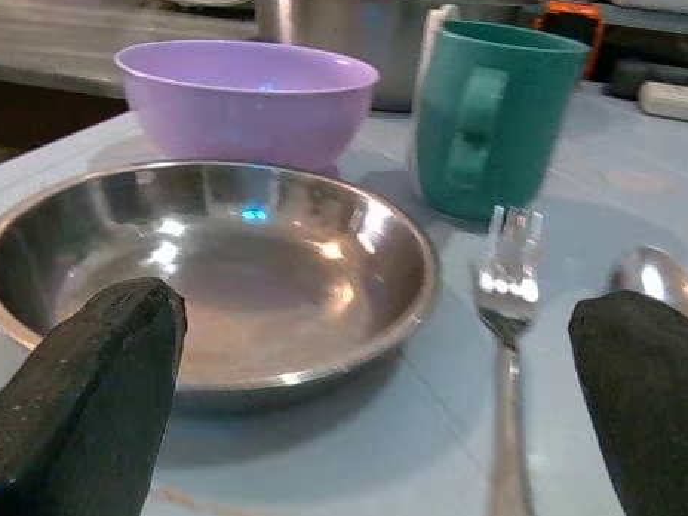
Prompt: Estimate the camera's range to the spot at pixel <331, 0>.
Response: 18.5 in

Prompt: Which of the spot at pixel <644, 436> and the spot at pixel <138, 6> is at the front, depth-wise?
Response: the spot at pixel <644, 436>

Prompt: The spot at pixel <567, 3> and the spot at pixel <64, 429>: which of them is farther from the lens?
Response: the spot at pixel <567, 3>

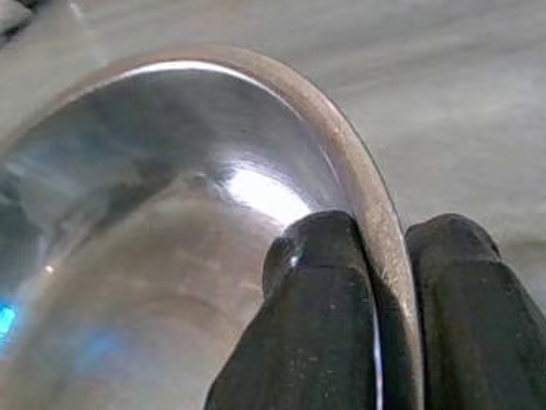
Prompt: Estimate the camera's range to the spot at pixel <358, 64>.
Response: 10.0 in

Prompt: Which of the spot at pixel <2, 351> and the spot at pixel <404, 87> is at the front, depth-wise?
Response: the spot at pixel <2, 351>

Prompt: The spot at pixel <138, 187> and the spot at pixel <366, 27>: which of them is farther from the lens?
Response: the spot at pixel <366, 27>

